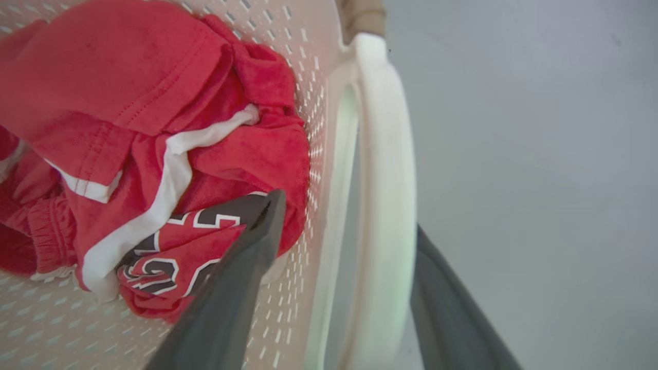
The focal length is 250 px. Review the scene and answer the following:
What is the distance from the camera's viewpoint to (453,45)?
251 mm

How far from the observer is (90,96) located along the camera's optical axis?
138 mm

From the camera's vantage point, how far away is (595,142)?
265mm

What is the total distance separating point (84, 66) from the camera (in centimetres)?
13.7

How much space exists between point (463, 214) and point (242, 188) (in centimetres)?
21.0

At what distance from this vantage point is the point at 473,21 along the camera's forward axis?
253 mm

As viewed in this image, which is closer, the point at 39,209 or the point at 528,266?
the point at 39,209

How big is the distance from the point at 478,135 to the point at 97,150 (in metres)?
0.315

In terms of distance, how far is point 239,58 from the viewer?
17.0 centimetres

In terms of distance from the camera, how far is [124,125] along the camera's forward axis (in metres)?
0.147

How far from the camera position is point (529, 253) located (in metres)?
0.255

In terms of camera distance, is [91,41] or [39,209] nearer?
[91,41]

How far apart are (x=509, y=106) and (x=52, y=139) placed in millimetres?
375

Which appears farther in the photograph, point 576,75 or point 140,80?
point 576,75

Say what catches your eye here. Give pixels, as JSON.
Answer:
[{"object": "handle bar", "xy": [386, 180]}]

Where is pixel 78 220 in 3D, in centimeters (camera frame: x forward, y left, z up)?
(16.0, 16.0, -2.4)

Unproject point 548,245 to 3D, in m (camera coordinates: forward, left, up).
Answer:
(0.256, -0.231, -0.064)

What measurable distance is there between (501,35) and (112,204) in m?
0.376
